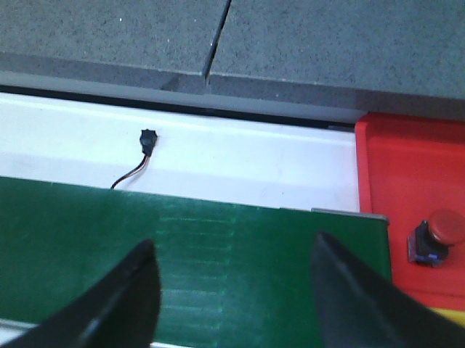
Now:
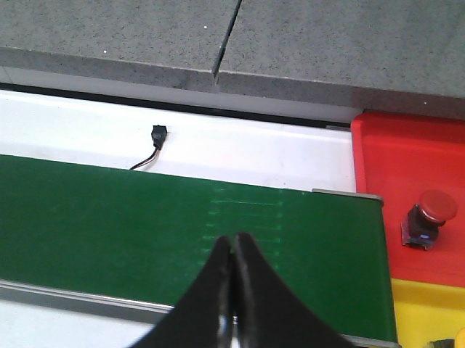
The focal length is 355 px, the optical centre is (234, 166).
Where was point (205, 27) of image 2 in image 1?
[194, 20]
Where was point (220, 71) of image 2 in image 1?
[211, 73]
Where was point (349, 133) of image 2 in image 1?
[353, 135]
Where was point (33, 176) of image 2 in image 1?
[11, 200]
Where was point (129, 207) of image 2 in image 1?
[115, 234]
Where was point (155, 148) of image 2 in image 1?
[145, 155]
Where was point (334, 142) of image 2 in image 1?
[336, 145]
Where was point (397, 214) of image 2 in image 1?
[403, 228]
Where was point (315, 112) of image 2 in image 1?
[316, 113]
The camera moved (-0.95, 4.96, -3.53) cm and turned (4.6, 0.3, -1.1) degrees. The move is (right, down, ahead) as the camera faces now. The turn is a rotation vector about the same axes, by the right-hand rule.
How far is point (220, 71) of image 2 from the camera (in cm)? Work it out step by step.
Match in image 1: (211, 73)
Lens distortion: small
Without the rotation = (211, 73) rotated by (-4.6, -0.3, 1.1) degrees = (211, 102)
Parallax in y = 102 - 71 = 31 px
Pixels from centre = 102 - 166 = -64 px
Depth = (focal length * move down - pixels from centre * move ahead) / parallax = (355 * 4.96 - (-64) * (-3.53)) / 31 = (1760.8 - 225.92) / 31 = 1534.88 / 31 = 49.5 cm
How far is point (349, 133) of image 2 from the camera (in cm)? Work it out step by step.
Match in image 1: (353, 135)
Lens distortion: small
Without the rotation = (353, 135) rotated by (-4.6, -0.3, 1.1) degrees = (351, 166)
Parallax in y = 166 - 133 = 33 px
Pixels from centre = 166 - 166 = 0 px
Depth = (focal length * move down - pixels from centre * move ahead) / parallax = (355 * 4.96 - 0 * (-3.53)) / 33 = (1760.8 - 0) / 33 = 1760.8 / 33 = 53.4 cm
